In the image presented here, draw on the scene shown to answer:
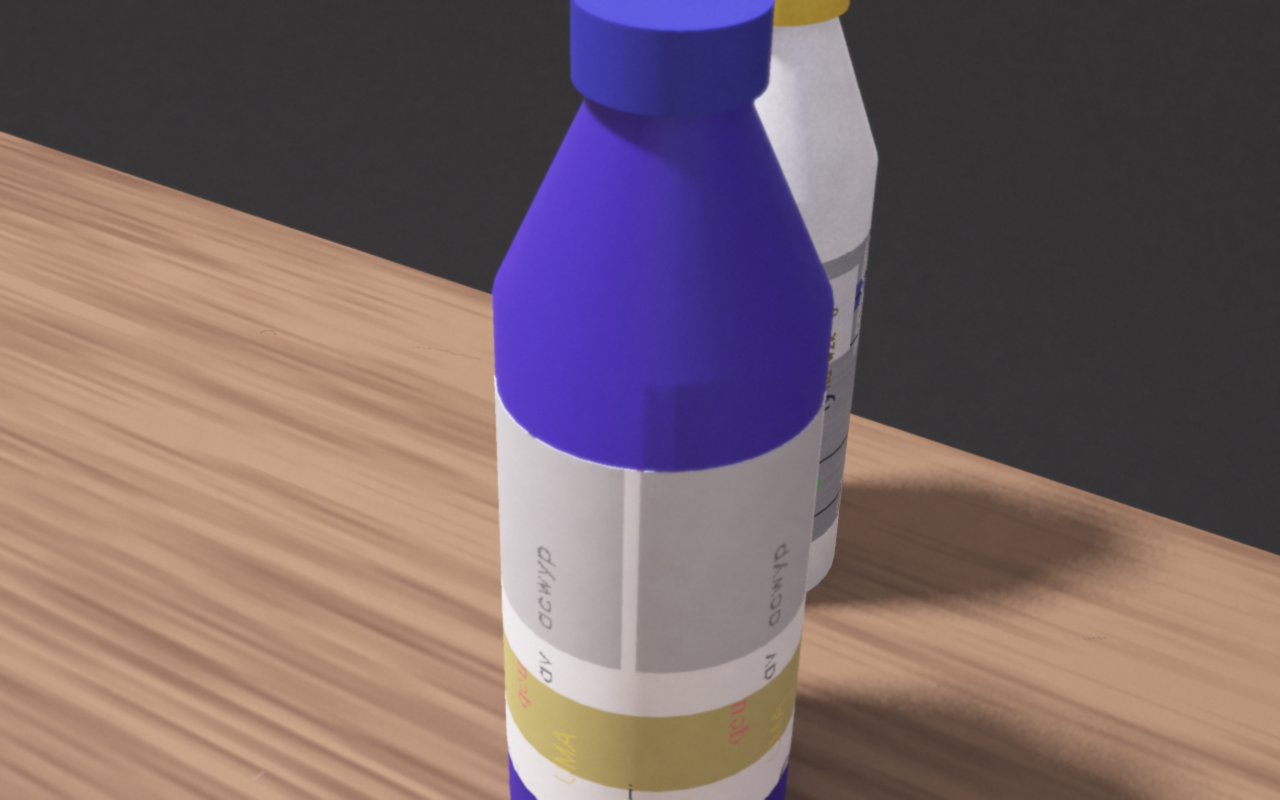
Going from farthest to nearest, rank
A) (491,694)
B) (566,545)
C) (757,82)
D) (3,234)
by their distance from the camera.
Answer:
(3,234)
(491,694)
(566,545)
(757,82)

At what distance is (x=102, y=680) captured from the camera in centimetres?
35.3

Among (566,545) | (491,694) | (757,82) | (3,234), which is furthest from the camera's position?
(3,234)

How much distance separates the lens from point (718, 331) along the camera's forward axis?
9.64 inches

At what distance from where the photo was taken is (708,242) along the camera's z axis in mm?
242

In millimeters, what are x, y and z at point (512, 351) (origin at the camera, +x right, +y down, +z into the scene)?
(-20, -8, 257)

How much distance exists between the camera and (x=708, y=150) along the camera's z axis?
0.788 feet

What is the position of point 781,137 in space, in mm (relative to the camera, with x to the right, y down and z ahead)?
(27, -51, 317)

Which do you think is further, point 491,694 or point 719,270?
point 491,694

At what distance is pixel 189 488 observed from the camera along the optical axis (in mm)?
411

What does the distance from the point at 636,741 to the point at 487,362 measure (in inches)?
7.65

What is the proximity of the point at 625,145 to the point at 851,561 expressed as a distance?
0.178 m

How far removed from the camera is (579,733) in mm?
290

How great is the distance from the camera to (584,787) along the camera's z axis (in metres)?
0.296

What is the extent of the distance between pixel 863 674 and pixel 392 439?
0.143m

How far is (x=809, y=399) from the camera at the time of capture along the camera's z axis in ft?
0.860

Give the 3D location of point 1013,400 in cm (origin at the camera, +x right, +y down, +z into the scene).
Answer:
(43.5, 0.1, 190.6)

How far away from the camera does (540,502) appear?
0.267m

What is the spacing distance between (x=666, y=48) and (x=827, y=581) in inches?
7.33

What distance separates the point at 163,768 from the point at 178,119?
7.605 feet

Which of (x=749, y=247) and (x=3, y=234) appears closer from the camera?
(x=749, y=247)

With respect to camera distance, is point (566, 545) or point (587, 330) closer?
point (587, 330)

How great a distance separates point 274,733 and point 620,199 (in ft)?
0.520
